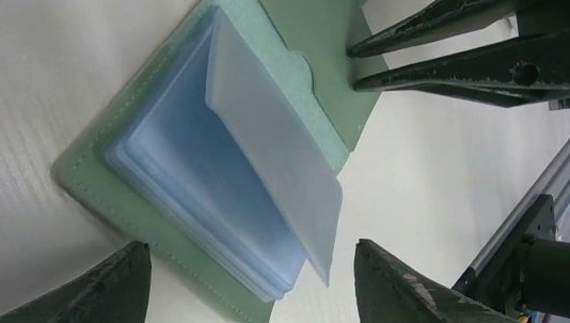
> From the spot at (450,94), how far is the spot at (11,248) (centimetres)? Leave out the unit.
18.3
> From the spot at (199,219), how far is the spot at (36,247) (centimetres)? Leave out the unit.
5.2
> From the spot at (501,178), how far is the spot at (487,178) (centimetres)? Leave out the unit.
3.2
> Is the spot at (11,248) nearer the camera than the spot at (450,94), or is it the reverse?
spot at (11,248)
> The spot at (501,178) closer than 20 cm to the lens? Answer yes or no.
No.
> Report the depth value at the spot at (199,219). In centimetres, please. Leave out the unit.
15.8
